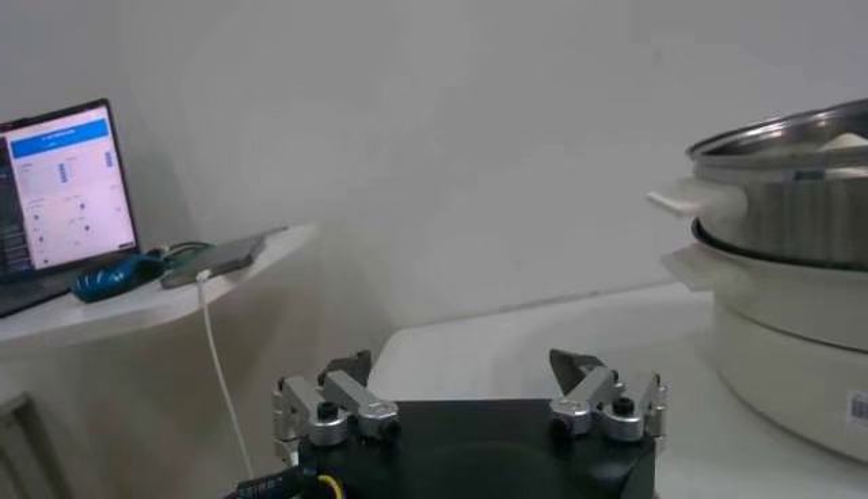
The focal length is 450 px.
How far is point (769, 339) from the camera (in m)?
0.328
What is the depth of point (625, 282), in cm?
68.1
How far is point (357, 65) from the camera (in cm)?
66.3
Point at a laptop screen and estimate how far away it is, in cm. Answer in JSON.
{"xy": [54, 183], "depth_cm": 68.4}
